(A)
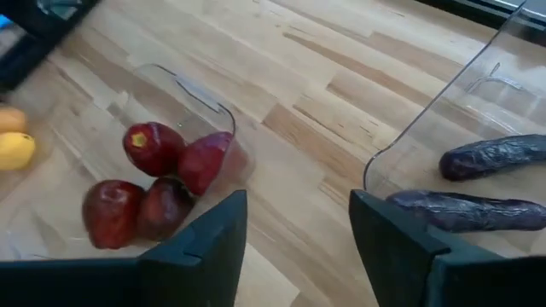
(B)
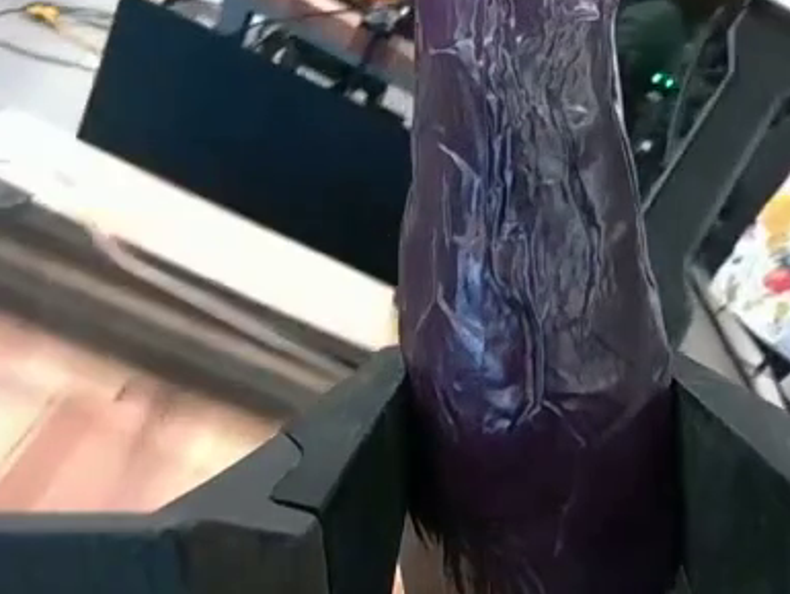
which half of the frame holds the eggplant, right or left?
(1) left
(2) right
2
